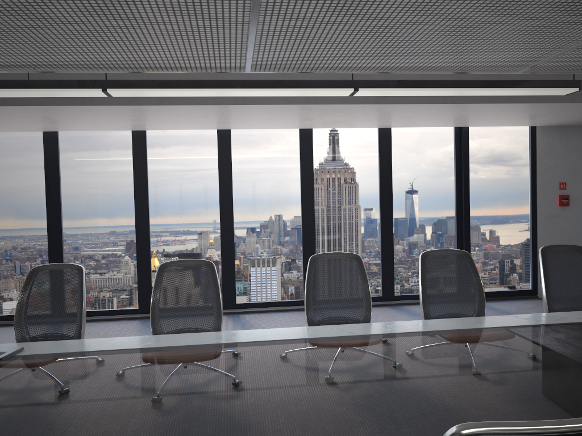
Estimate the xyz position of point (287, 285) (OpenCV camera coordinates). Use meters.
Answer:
(-0.04, 0.97, 7.18)

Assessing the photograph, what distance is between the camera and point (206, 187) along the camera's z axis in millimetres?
7003

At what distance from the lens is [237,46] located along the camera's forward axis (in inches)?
95.3

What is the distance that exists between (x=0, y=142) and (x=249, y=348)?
5.57 meters

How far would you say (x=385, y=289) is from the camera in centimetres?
733

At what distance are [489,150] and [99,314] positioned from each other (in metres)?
6.01

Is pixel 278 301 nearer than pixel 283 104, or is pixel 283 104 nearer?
pixel 283 104

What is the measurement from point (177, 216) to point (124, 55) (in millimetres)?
4570

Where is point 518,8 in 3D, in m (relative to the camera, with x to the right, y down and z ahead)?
(0.91, -0.84, 2.02)

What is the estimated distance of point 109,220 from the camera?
6.87 meters

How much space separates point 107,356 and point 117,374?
1.11 ft

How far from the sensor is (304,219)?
716cm

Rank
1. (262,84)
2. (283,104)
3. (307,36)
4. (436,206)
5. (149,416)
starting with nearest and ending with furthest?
(149,416) < (307,36) < (262,84) < (283,104) < (436,206)

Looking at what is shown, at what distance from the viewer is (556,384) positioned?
2.16 metres

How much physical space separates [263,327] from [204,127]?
2.67m

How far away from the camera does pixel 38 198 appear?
266 inches

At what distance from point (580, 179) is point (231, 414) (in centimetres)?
735

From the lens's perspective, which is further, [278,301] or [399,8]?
[278,301]

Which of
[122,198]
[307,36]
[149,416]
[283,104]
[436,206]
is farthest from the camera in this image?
[436,206]

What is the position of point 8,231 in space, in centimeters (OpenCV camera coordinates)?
(-376, 18, 672)

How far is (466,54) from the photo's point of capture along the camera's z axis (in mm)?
2675

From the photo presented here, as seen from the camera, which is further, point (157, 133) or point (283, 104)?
point (157, 133)

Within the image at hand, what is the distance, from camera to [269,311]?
23.2ft
